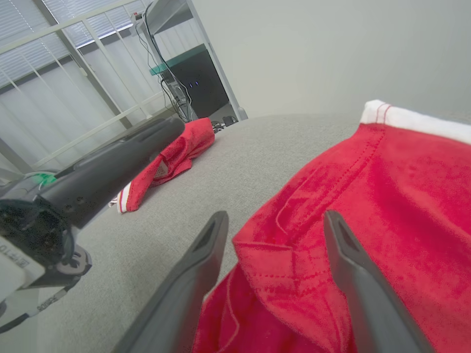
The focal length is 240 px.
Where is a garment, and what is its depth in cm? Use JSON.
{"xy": [170, 163], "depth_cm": 38.7}
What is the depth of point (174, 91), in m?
2.038
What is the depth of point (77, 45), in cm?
218.1
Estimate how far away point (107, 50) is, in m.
2.364
